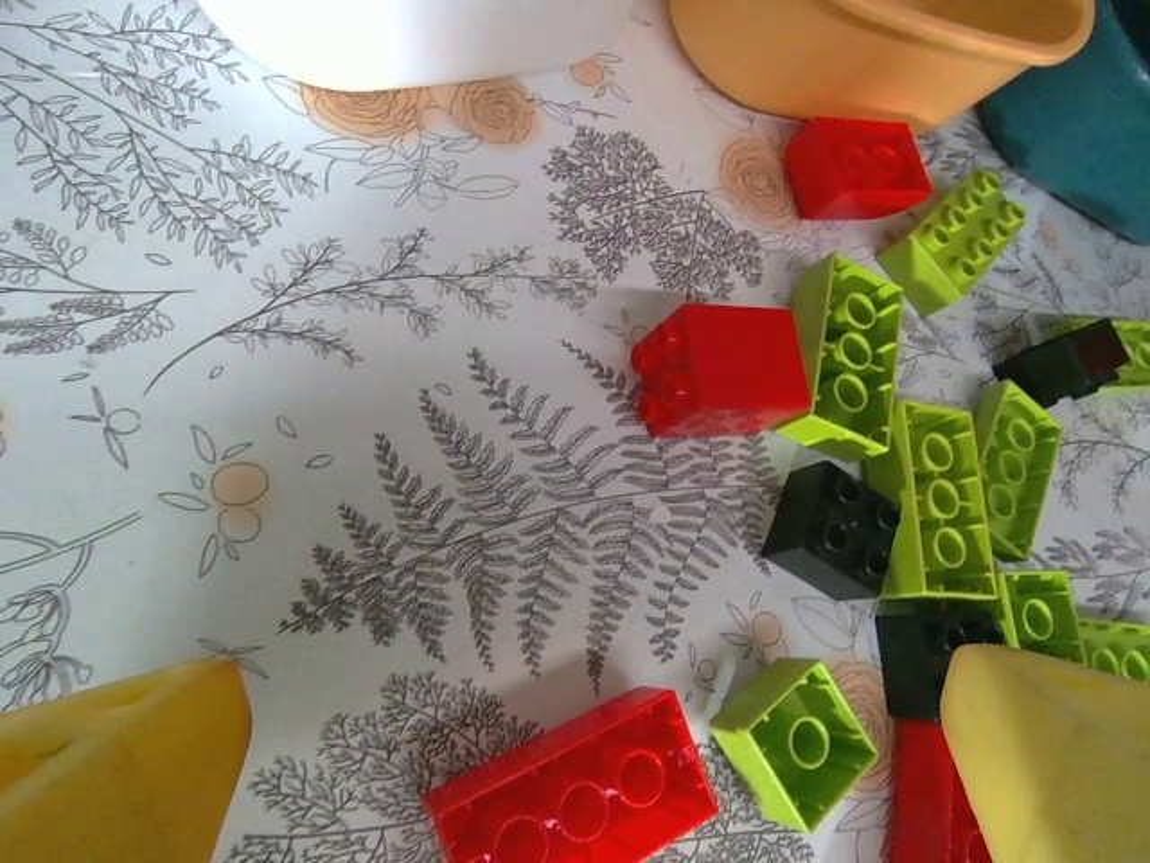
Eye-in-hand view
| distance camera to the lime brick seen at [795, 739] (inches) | 7.5 |
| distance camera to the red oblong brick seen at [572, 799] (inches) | 6.4 |
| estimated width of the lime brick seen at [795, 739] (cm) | 3.6 |
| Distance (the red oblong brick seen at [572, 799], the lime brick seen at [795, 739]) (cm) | 6.7 |
